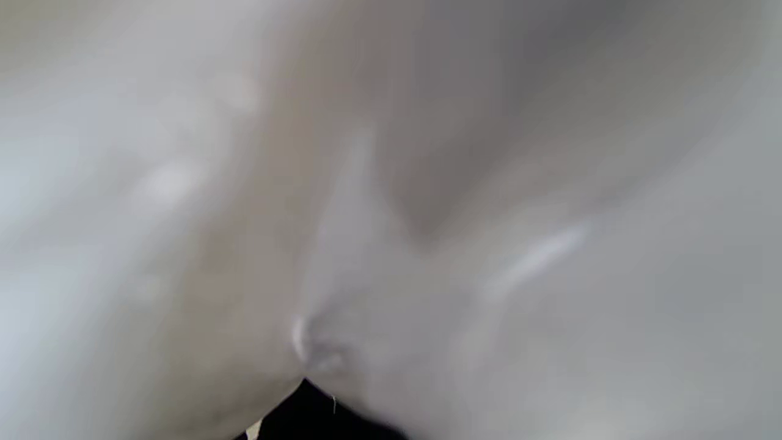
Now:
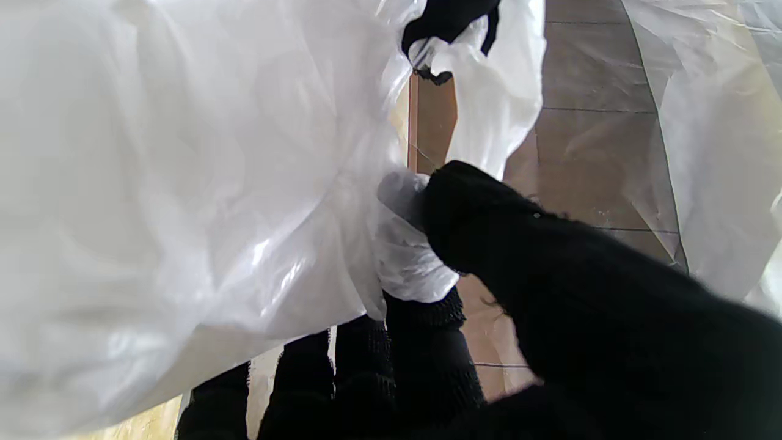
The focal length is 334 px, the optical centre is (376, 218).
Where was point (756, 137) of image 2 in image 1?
out of view
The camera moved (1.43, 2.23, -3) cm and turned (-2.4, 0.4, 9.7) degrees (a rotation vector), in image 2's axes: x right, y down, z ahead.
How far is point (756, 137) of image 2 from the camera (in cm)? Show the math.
Same point in image 1: out of view, so can't triangulate
Depth by eye ≈ 58.3 cm
